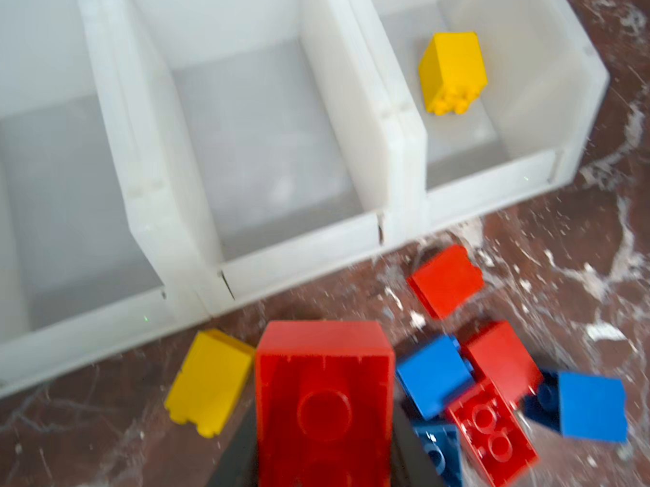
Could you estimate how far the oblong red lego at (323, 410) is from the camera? 2.9 in
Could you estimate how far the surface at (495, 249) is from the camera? 9.2 in
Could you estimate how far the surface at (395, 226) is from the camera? 7.3 in
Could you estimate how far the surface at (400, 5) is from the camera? 9.9 in
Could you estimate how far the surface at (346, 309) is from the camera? 8.6 in
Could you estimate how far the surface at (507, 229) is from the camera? 9.3 in
